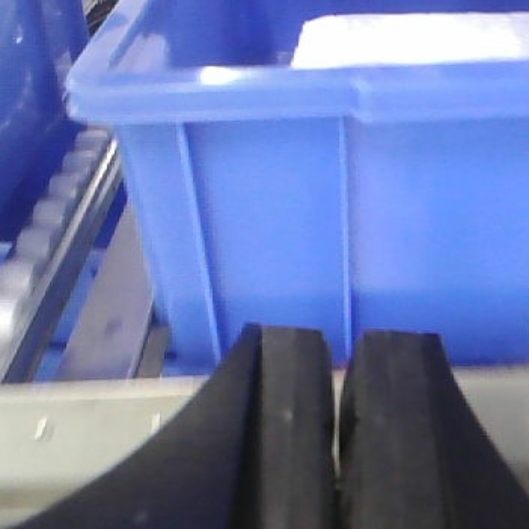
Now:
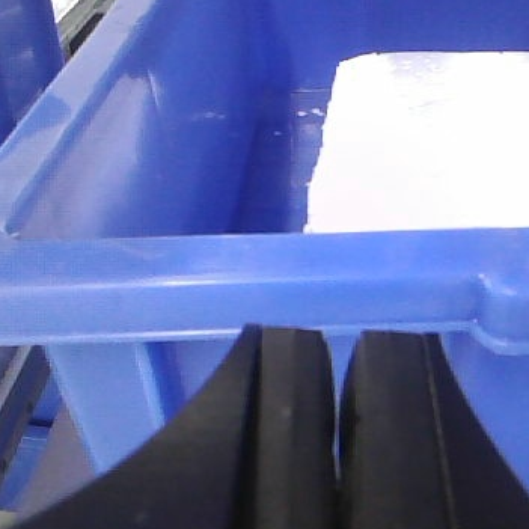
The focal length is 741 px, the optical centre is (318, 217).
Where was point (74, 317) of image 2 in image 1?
[149, 104]
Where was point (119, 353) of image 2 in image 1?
[168, 138]
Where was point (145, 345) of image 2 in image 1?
[184, 126]
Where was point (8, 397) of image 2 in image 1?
[66, 251]
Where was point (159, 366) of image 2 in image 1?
[190, 142]
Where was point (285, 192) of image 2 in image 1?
hidden
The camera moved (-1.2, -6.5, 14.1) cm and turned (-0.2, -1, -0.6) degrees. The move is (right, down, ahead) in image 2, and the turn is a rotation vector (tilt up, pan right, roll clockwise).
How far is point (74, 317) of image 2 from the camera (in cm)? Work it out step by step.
In image 1: (149, 104)
Lens distortion: small
Corrected for the turn = (149, 104) rotated by (0.2, 1, 0.6) degrees = (164, 100)
Parallax in y = 100 - 317 = -217 px
Pixels from centre = 100 - 217 = -117 px
Depth = (focal length * move down - pixels from centre * move ahead) / parallax = (741 * (-6.5) - (-117) * 14.1) / (-217) = (-4816.5 - (-1649.7)) / (-217) = -3166.8 / (-217) = 14.6 cm
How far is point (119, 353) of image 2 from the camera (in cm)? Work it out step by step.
In image 1: (168, 138)
Lens distortion: small
Corrected for the turn = (168, 138) rotated by (0.2, 1, 0.6) degrees = (182, 134)
Parallax in y = 134 - 353 = -219 px
Pixels from centre = 134 - 217 = -83 px
Depth = (focal length * move down - pixels from centre * move ahead) / parallax = (741 * (-6.5) - (-83) * 14.1) / (-219) = (-4816.5 - (-1170.3)) / (-219) = -3646.2 / (-219) = 16.6 cm
